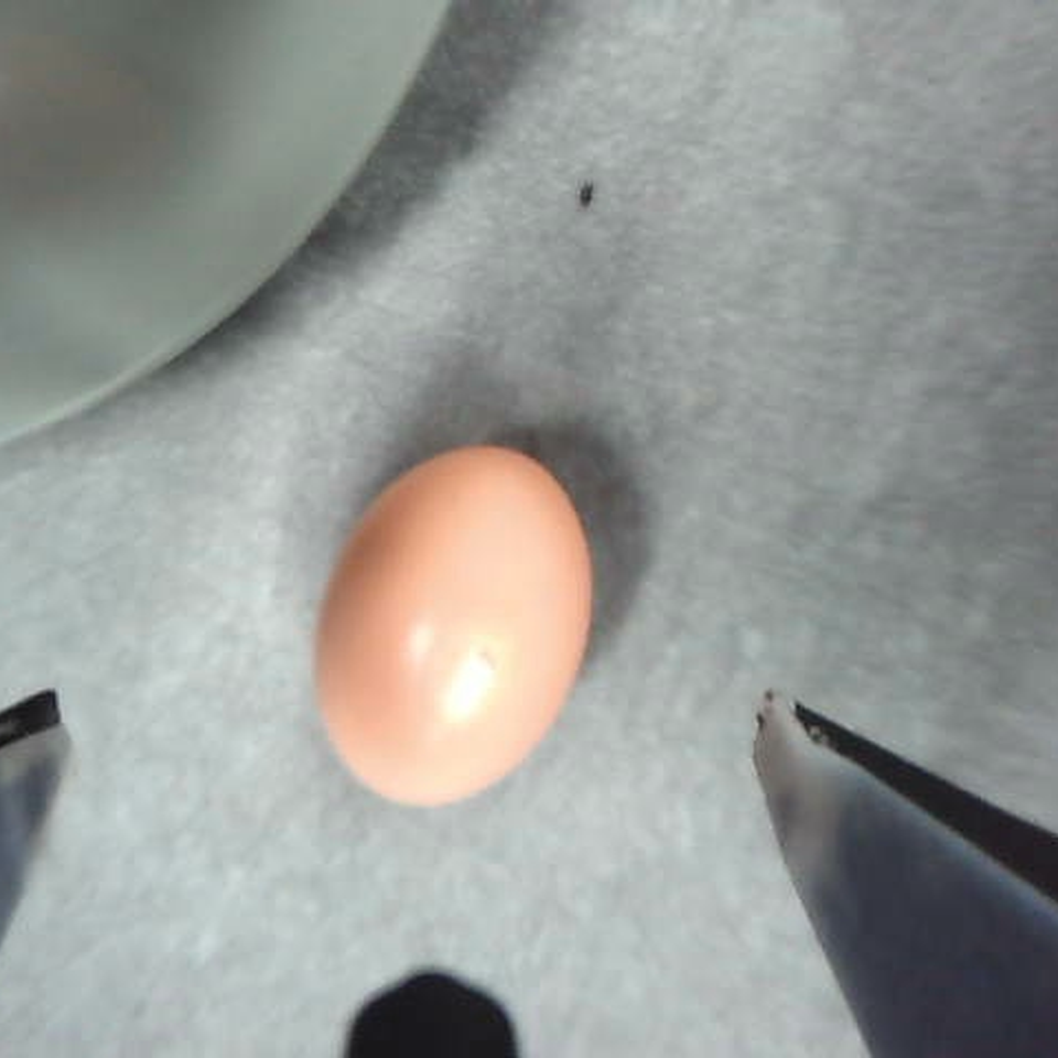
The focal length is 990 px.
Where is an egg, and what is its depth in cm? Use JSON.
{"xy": [455, 616], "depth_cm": 14.9}
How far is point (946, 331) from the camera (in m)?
0.17
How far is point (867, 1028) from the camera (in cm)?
10.8
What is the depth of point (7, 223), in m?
0.11
